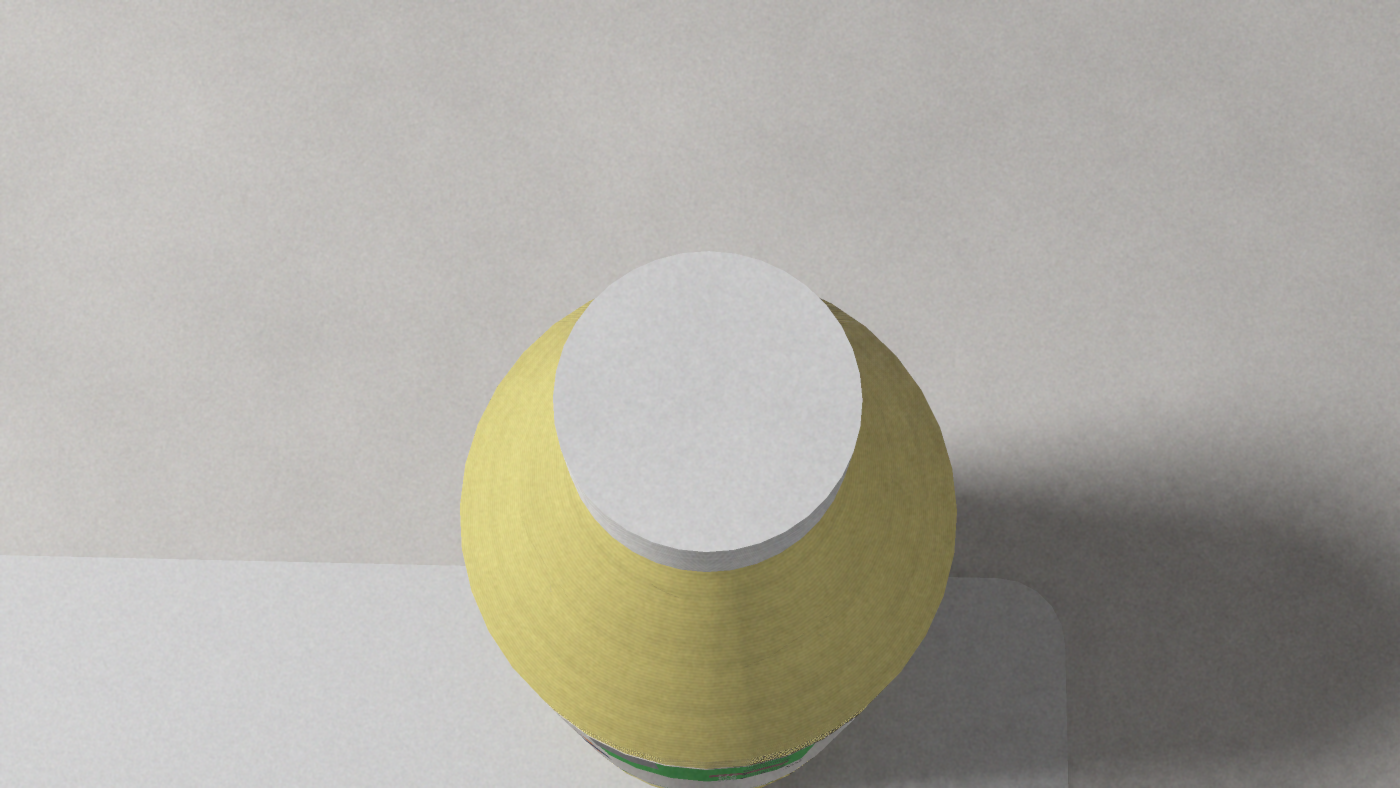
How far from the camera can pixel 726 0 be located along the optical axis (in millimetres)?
406

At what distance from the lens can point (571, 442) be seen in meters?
0.182

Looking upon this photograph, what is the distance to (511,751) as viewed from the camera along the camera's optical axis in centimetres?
36.7

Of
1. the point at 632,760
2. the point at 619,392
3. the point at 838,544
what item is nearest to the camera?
the point at 619,392

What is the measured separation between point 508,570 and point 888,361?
0.180 feet

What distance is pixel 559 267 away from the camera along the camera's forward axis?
392 mm

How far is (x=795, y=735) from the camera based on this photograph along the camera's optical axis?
23.1 cm

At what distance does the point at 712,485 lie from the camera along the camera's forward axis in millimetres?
181

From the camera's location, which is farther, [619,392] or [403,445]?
[403,445]

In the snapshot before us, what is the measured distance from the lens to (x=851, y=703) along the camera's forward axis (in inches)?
9.13

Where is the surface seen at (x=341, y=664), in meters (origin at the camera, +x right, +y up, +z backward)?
(-0.071, -0.053, -0.372)

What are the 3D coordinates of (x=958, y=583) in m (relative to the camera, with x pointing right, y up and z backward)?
(0.051, -0.038, -0.375)

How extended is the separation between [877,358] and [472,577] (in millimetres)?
58

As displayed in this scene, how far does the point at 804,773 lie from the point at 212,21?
202 mm

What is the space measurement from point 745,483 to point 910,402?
6.0 cm

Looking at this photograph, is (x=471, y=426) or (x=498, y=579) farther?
(x=471, y=426)

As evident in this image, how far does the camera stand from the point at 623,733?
23.1 cm
